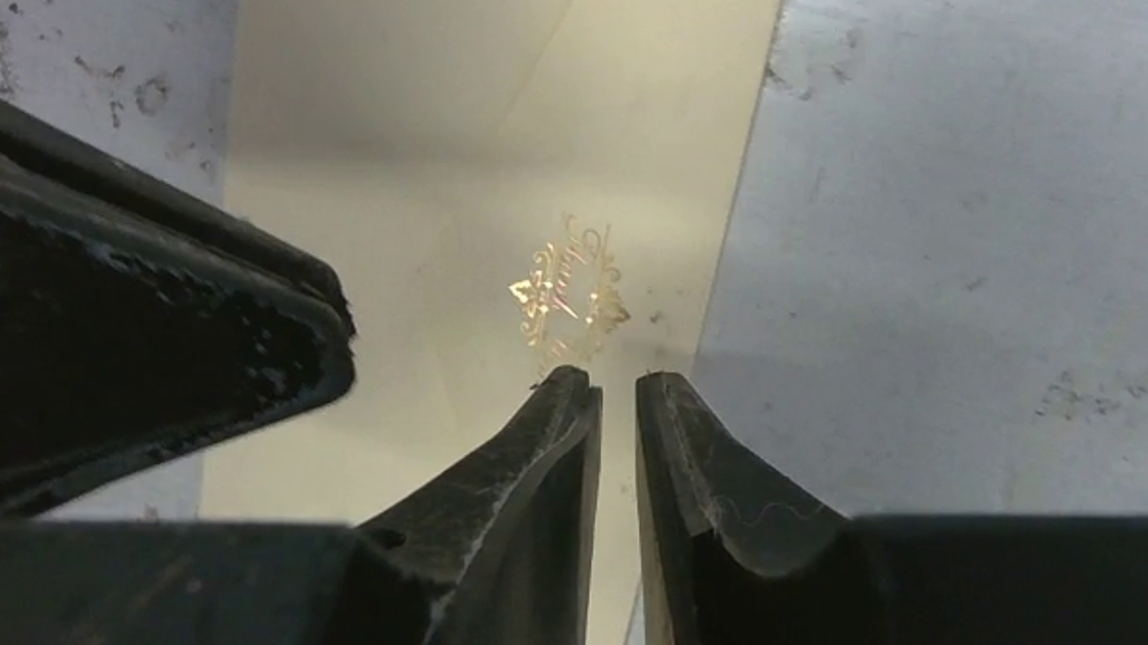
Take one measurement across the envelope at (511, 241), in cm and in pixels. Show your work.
Physical size ≈ 11.0 cm
Edges: (226, 174), (709, 288)
Size in pixels = √((709 - 226)² + (288 - 174)²) = 496 px
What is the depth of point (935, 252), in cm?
15.9
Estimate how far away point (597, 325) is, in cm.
17.5
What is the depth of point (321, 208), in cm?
18.2
